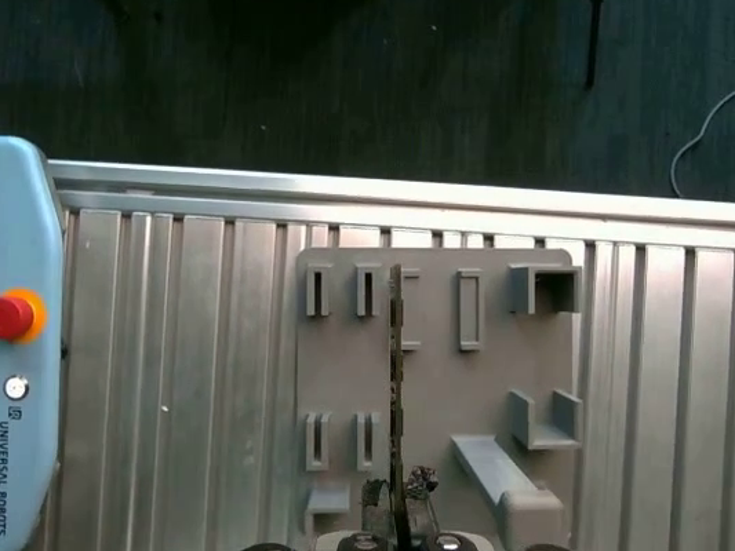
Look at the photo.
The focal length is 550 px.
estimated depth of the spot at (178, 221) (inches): 16.4
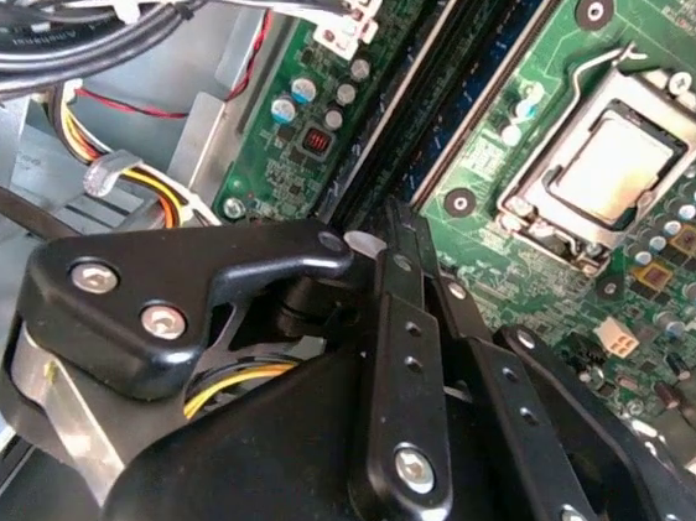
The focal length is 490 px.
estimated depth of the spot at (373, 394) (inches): 3.0
